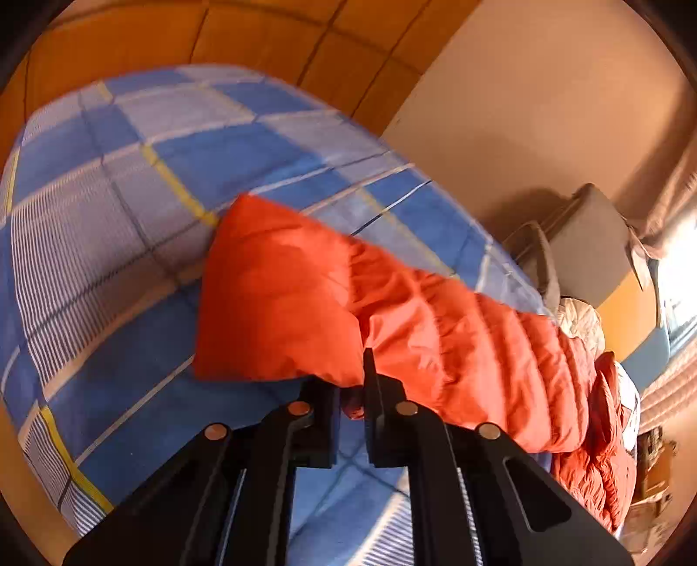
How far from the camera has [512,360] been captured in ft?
0.566

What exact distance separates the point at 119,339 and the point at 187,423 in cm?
5.0

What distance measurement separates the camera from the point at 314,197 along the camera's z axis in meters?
0.209

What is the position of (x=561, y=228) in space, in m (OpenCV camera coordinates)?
(0.763, -0.226, 0.722)

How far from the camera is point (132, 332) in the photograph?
0.305 ft

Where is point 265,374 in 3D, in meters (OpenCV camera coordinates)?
(-0.030, 0.030, 0.091)

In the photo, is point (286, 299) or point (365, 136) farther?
point (365, 136)

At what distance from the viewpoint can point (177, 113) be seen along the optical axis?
188 mm

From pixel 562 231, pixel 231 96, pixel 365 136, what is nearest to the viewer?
pixel 231 96

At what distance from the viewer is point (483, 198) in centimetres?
111.8

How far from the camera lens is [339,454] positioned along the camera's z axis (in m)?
0.111

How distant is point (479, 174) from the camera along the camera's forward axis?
1078 mm

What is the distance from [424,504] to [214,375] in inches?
3.62

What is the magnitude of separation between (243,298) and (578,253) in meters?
1.082

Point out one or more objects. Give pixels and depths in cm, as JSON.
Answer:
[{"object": "blue checked bedspread", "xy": [130, 217], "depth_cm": 11.8}, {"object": "orange puffer jacket", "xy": [391, 321], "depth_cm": 13.9}]

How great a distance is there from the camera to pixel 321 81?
2.144 ft

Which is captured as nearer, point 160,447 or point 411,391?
point 160,447

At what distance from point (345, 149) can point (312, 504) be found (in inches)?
13.12
